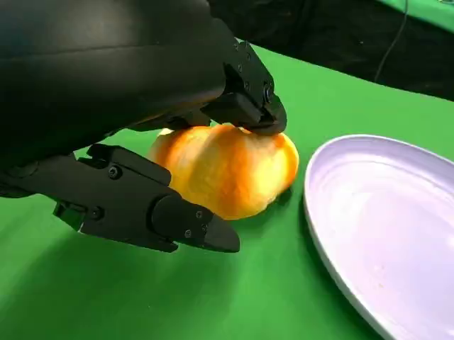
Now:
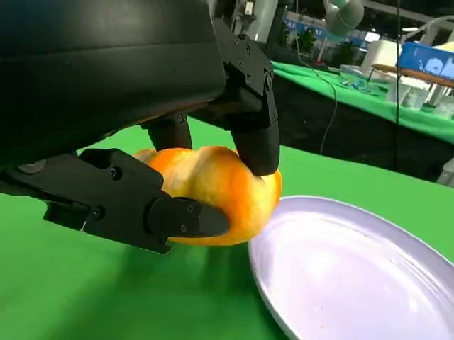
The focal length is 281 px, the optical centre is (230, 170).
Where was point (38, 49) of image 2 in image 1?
on the gripper
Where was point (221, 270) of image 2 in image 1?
[271, 219]
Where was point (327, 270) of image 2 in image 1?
[388, 223]
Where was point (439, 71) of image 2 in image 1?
out of view
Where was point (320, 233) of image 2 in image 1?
[380, 179]
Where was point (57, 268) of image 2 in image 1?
hidden
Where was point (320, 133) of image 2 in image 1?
[379, 57]
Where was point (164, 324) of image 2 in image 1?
[213, 276]
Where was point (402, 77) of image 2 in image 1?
out of view
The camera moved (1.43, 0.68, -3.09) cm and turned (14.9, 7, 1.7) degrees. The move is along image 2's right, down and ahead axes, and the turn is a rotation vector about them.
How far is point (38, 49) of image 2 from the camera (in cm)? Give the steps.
Same point in image 1: it moves with the camera, so can't triangulate
Depth by eye ~ 5.0 cm
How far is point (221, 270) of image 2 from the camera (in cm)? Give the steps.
Same point in image 1: (271, 219)
Lens distortion: small
Corrected for the turn = (271, 219) rotated by (-14.9, -7, -1.7) degrees = (241, 298)
Disparity in y = 298 - 270 = 28 px
Pixels from centre = 298 - 170 = 128 px
Depth = (focal length * move down - pixels from centre * move ahead) / disparity = (281 * 0.68 - 128 * (-3.09)) / 28 = (191.08 - (-395.52)) / 28 = 586.6 / 28 = 20.9 cm
